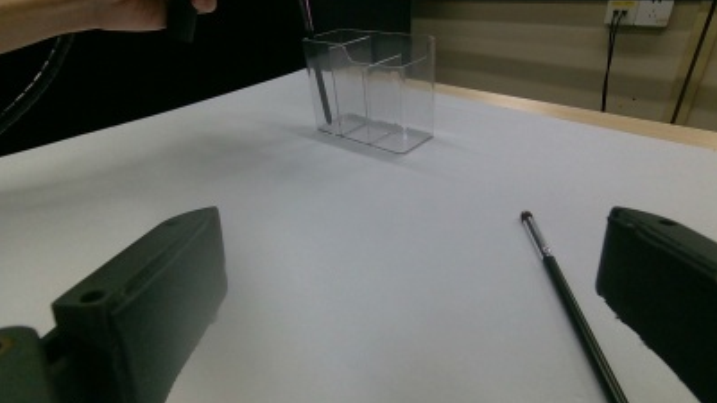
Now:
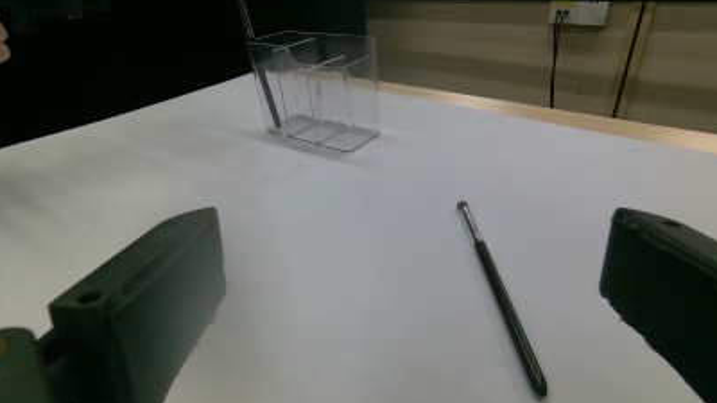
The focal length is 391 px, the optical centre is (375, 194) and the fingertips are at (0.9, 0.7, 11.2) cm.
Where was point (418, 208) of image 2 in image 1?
[477, 216]
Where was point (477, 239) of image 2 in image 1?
[546, 253]
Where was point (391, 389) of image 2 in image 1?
out of view
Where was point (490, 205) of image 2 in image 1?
[553, 214]
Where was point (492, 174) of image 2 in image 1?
[555, 183]
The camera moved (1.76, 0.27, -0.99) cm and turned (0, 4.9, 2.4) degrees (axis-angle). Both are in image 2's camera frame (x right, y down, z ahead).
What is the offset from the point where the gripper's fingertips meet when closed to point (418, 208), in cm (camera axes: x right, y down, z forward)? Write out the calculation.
Match in image 1: (477, 216)
Lens distortion: small
Without the rotation = (477, 216) rotated by (0, -4.9, -2.4) degrees = (443, 212)
Shift in x = 443 - 418 = 25 px
Pixels from centre = 443 - 375 = 68 px
Depth = (focal length * move right - pixels from centre * move ahead) / shift = (391 * 1.76 - 68 * (-0.99)) / 25 = (688.16 - (-67.32)) / 25 = 755.48 / 25 = 30.2 cm
Right of the camera = (x - centre x) * depth / focal length = (418 - 375) * 30.2 / 391 = 3.3 cm
Down from the camera = (y - centre y) * depth / focal length = (208 - 194) * 30.2 / 391 = 1.1 cm
From the fingertips = (right, down, depth) - fingertips = (3.3, 1.1, 30.2) - (0.9, 0.7, 11.2) = (2.4, 0.4, 19.0) cm
Would closing now pinch that exact spot? no
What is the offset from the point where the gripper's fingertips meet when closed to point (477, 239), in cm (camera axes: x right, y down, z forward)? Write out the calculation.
Match in image 1: (546, 253)
Lens distortion: small
Without the rotation = (546, 253) rotated by (0, -4.9, -2.4) degrees = (510, 245)
Shift in x = 510 - 477 = 33 px
Pixels from centre = 510 - 375 = 135 px
Depth = (focal length * move right - pixels from centre * move ahead) / shift = (391 * 1.76 - 135 * (-0.99)) / 33 = (688.16 - (-133.65)) / 33 = 821.81 / 33 = 24.9 cm
Right of the camera = (x - centre x) * depth / focal length = (477 - 375) * 24.9 / 391 = 6.5 cm
Down from the camera = (y - centre y) * depth / focal length = (239 - 194) * 24.9 / 391 = 2.9 cm
From the fingertips = (right, down, depth) - fingertips = (6.5, 2.9, 24.9) - (0.9, 0.7, 11.2) = (5.6, 2.2, 13.7) cm
Would closing now pinch that exact spot? no
